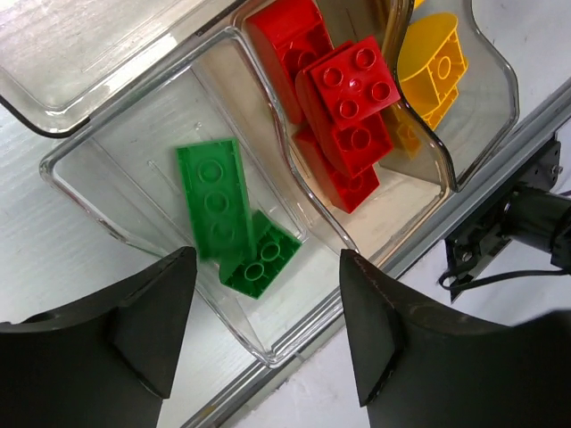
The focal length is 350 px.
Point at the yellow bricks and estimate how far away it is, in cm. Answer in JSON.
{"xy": [433, 71], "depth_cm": 20.9}
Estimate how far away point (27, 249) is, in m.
0.169
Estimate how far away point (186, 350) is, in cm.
24.5
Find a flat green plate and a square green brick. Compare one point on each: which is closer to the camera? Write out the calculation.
Flat green plate: pixel (214, 201), depth ≈ 18.5 cm
Square green brick: pixel (262, 258), depth ≈ 21.1 cm
Comparison: 18.5 < 21.1
Closer: flat green plate
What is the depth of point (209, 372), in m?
0.264
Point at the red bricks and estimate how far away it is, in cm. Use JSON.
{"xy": [343, 106], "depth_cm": 16.2}
